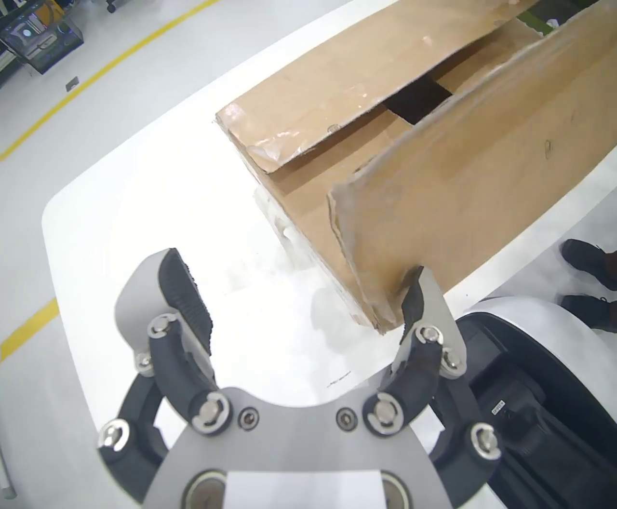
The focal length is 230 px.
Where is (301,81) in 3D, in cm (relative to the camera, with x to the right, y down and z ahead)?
(0.1, -16.3, 20.8)

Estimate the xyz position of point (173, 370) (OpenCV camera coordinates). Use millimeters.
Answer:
(-39, 35, 69)

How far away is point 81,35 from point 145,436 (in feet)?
9.967

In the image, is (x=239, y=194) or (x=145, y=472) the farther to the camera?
(x=239, y=194)

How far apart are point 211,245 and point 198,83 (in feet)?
4.820

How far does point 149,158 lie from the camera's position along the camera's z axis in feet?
1.407

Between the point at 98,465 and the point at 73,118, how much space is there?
199.7cm

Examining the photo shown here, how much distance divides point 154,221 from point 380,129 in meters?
0.382

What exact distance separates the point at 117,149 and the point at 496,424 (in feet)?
3.535

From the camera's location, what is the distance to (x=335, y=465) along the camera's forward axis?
0.051 metres

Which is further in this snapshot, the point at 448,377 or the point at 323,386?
the point at 323,386

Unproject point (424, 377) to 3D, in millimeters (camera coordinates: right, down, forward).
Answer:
(40, 39, 72)

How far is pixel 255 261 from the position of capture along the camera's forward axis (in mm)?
347

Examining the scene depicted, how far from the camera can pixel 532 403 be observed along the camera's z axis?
1.692ft

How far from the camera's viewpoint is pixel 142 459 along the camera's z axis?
2.42 inches

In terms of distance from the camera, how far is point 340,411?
0.060 meters

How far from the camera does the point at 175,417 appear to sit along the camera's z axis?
12.20 inches

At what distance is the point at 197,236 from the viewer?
14.67 inches

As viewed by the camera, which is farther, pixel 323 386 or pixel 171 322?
pixel 323 386

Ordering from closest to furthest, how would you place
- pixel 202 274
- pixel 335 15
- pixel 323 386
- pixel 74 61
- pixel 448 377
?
pixel 448 377
pixel 323 386
pixel 202 274
pixel 335 15
pixel 74 61

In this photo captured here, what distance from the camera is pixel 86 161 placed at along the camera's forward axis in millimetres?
1288

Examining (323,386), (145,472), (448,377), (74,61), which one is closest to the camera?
(145,472)

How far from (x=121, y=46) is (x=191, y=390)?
2.517m
